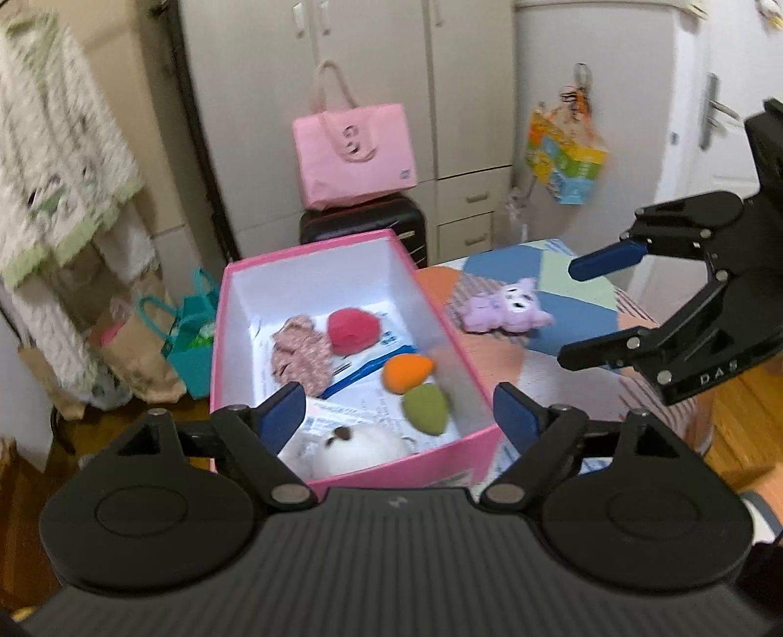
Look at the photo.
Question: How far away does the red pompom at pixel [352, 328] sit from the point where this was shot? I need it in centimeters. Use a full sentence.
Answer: Along the camera's viewing axis, the red pompom at pixel [352, 328] is 38.0 cm out.

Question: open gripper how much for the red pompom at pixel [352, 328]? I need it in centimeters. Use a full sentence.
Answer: The breadth of the red pompom at pixel [352, 328] is about 5.7 cm.

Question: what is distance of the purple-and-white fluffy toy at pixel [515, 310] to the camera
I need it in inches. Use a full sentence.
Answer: The distance between the lens and the purple-and-white fluffy toy at pixel [515, 310] is 16.3 in.

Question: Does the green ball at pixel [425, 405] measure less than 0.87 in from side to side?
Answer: No

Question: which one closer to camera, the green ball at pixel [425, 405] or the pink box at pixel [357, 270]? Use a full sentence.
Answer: Between the green ball at pixel [425, 405] and the pink box at pixel [357, 270], the one closer to the camera is the green ball.

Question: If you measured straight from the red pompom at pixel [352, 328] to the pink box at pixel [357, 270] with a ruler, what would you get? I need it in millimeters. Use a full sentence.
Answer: The distance separating the red pompom at pixel [352, 328] and the pink box at pixel [357, 270] is roughly 95 mm.

